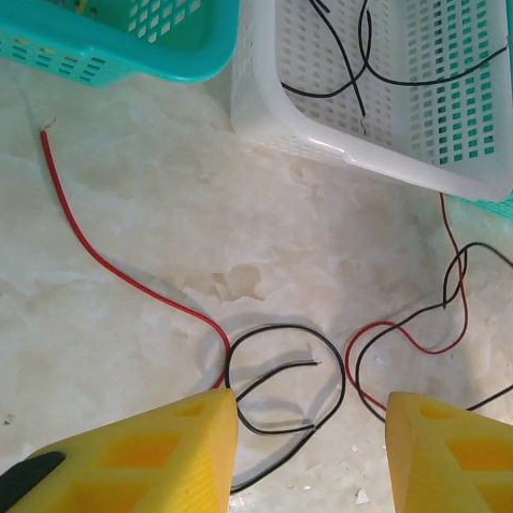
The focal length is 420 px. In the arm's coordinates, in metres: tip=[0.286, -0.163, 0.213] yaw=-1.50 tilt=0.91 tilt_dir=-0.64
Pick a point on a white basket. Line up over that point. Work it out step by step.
White basket: pixel (445, 139)
Where the gripper would land: (91, 364)
Gap right in the image: about 0.280 m
Gap up in the image: about 0.205 m
Image right, in the arm's axes = (cos(yaw), sin(yaw)) = (cos(-1.50), sin(-1.50)) = (0.071, -0.997)
Image up, in the arm's axes = (-sin(yaw), cos(yaw)) = (0.997, 0.071)
Move = gap right * image right + gap up * image up = 0.280 * (0.071, -0.997) + 0.205 * (0.997, 0.071) = (0.224, -0.265) m
New position = tip + move = (0.286, -0.163) + (0.224, -0.265) = (0.510, -0.428) m
Distance to move = sqrt(0.224^2 + (-0.265)^2) = 0.347 m
Already lined up (within 0.02 m)? 0.347 >= 0.02, so no
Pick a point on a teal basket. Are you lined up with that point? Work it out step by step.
Teal basket: pixel (98, 40)
Where the gripper would land: (91, 364)
Gap right in the image: about -0.034 m
Gap up in the image: about 0.131 m
Image right, in the arm's axes = (cos(yaw), sin(yaw)) = (cos(-1.50), sin(-1.50)) = (0.071, -0.997)
Image up, in the arm's axes = (-sin(yaw), cos(yaw)) = (0.997, 0.071)
Move = gap right * image right + gap up * image up = -0.034 * (0.071, -0.997) + 0.131 * (0.997, 0.071) = (0.128, 0.043) m
New position = tip + move = (0.286, -0.163) + (0.128, 0.043) = (0.414, -0.120) m
Distance to move = sqrt(0.128^2 + 0.043^2) = 0.135 m
Lined up (within 0.02 m)? 0.135 >= 0.02, so no
